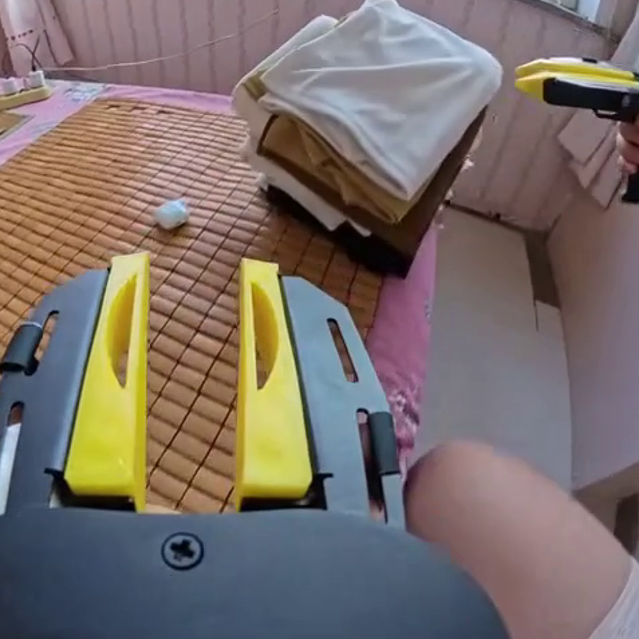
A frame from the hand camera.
Query: Is the spot at pixel <59, 95> more in the foreground than the white long sleeve @ <393, 85>?
Result: No
Query: Camera-to-spot at pixel <123, 74> range?
Result: 1434 millimeters
Query: Looking at this photo, what's the depth of the spot at pixel <260, 90>?
Result: 492 millimeters
Query: Say the depth of the spot at pixel <212, 574>.
Result: 48 millimeters
Query: When you look at this photo, can you tell me which of the two, the spot at pixel <186, 79> or the spot at pixel <318, 204>, is positioned farther away from the camera that took it?
Result: The spot at pixel <186, 79>
